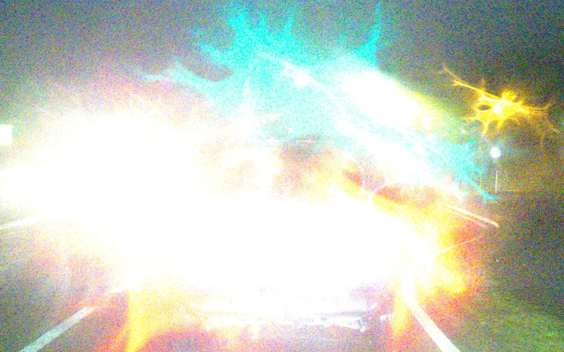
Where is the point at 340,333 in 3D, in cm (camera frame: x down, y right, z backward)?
(113, 42, -1191)

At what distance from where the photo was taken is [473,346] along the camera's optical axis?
12.8m

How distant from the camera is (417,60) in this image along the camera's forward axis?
78644mm

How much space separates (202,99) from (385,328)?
207 centimetres

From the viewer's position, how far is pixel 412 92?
7878cm

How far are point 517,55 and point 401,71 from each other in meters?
5.49

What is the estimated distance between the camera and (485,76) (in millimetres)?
78347

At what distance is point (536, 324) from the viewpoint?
14141mm

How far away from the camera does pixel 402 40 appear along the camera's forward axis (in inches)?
3093

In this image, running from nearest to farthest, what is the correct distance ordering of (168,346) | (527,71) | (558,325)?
(168,346)
(558,325)
(527,71)

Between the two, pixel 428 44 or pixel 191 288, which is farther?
pixel 428 44

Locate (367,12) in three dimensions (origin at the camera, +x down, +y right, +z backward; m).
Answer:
(-7.66, 4.06, -78.58)

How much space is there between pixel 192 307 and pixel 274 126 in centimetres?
141

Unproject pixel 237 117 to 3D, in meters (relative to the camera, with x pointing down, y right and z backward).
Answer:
(-0.41, -0.32, -11.74)

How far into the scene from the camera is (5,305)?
56.8 feet

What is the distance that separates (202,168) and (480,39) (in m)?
67.4

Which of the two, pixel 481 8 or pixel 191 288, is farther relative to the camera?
pixel 481 8

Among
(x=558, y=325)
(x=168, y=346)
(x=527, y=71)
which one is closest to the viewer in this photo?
(x=168, y=346)

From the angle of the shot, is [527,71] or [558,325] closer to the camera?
[558,325]

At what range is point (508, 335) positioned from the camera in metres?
13.5

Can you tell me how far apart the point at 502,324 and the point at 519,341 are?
4.32 feet

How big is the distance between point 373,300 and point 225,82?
1856mm

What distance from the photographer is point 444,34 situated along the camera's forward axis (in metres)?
78.4
